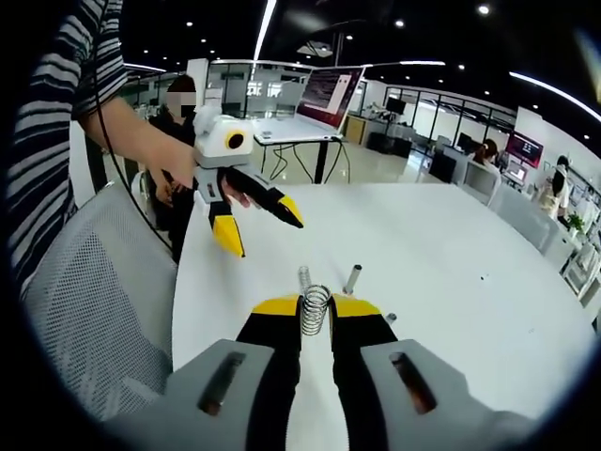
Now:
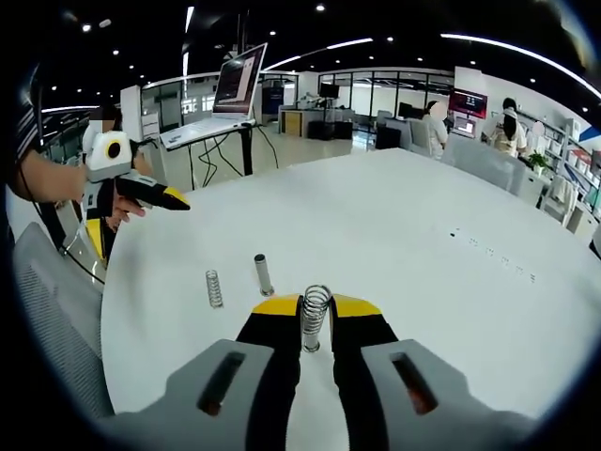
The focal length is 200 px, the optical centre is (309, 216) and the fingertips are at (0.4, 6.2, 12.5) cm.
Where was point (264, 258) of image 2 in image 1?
[360, 268]
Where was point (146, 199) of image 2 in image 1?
[256, 197]
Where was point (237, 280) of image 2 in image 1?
[324, 278]
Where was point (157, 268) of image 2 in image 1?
[248, 254]
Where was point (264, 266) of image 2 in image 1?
[356, 274]
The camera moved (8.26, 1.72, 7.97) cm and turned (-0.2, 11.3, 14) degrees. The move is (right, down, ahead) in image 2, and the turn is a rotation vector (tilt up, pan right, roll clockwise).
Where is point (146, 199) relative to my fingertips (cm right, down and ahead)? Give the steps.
Same point in image 1: (256, 197)
Lens distortion: too large to triangulate
Depth by eye ≈ 21.2 cm
Right of the camera ≈ -23.2 cm
Down from the camera ≈ -2.4 cm
Offset = (right, down, depth) - fingertips = (-23.2, -2.4, 21.2) - (0.4, 6.2, 12.5) = (-23.6, -8.6, 8.7) cm
Is that point where the fingertips would close? no
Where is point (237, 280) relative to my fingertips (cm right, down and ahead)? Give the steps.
Same point in image 1: (324, 278)
Lens distortion: too large to triangulate
Depth by eye ≈ 24.1 cm
Right of the camera ≈ -9.5 cm
Down from the camera ≈ 8.4 cm
Offset = (right, down, depth) - fingertips = (-9.5, 8.4, 24.1) - (0.4, 6.2, 12.5) = (-9.9, 2.2, 11.6) cm
Is that point where the fingertips would close? no
